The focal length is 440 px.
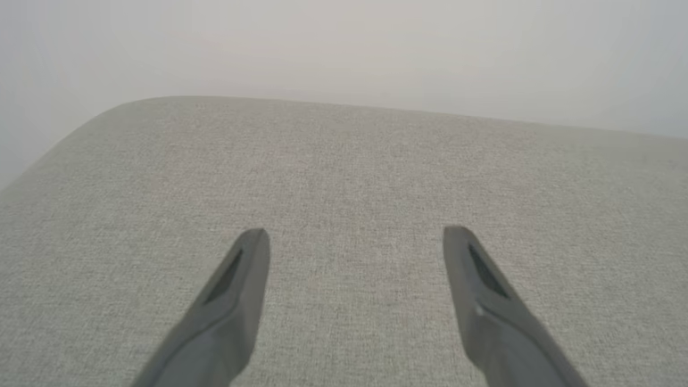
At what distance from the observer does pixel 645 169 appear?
0.35 m

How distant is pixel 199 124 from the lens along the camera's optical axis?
1.388 ft

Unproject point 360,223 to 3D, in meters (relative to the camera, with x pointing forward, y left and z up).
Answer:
(0.302, -0.011, -0.021)

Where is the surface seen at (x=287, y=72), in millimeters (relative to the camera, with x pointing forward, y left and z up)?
(623, 81, 173)

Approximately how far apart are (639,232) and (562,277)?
7.8 centimetres

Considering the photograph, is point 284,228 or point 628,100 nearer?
point 284,228

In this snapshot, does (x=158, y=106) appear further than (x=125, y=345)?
Yes

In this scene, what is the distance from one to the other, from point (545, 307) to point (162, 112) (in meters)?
0.39

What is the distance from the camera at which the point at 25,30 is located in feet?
1.94

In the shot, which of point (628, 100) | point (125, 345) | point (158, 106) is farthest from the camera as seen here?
point (628, 100)

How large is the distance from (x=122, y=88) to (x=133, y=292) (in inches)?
19.01

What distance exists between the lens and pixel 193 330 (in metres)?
0.08

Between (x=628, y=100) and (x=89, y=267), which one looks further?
(x=628, y=100)

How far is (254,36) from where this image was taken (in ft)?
1.95

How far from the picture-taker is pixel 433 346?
233 mm

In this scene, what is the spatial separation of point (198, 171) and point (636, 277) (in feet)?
1.04

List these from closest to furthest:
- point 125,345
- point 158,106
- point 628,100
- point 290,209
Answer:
1. point 125,345
2. point 290,209
3. point 158,106
4. point 628,100

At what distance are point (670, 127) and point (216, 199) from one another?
0.72 meters

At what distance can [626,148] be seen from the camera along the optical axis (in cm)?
37.6

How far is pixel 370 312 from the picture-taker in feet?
0.81

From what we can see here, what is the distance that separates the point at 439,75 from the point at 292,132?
0.31m

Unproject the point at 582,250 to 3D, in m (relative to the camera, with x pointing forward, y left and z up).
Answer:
(0.280, -0.154, -0.037)

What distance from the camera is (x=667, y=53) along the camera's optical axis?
2.006 feet
